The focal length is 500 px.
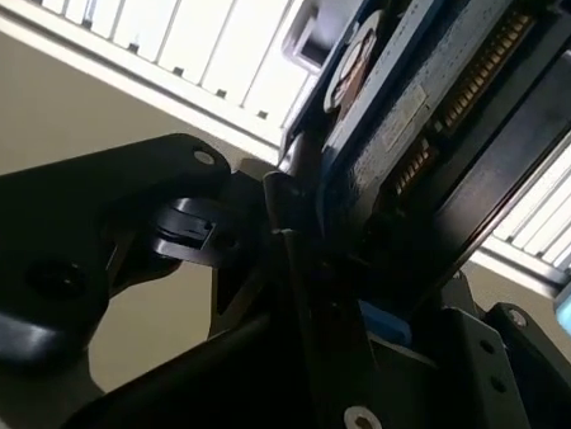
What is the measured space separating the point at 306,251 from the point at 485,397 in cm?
4.1

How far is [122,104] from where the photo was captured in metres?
1.33

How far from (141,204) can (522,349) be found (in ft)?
0.28

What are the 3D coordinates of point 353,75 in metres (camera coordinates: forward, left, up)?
(0.158, -0.022, 0.044)

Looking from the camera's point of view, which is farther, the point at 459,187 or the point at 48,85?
the point at 48,85

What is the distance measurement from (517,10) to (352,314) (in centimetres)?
6.3

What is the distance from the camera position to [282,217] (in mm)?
112

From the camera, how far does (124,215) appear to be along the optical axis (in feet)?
0.31

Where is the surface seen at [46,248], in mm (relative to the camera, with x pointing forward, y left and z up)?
(75, 34, -5)

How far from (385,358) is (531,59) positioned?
0.06 metres

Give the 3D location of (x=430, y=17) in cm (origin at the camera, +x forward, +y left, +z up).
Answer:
(11.4, -3.4, 4.6)

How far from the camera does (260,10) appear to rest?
16.41 inches

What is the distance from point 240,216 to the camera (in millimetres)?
113

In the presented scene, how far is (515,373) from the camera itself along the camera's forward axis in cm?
10.6

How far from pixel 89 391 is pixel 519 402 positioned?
0.07 metres

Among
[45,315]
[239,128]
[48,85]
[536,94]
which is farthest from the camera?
[48,85]

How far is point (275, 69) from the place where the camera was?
44.2 centimetres

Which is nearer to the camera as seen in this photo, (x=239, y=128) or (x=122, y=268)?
(x=122, y=268)

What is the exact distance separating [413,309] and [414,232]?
1.8cm

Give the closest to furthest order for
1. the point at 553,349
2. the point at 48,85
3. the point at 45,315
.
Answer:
1. the point at 45,315
2. the point at 553,349
3. the point at 48,85

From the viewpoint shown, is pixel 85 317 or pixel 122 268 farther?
pixel 122 268

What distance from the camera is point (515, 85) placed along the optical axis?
0.09 meters

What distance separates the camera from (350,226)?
0.381ft
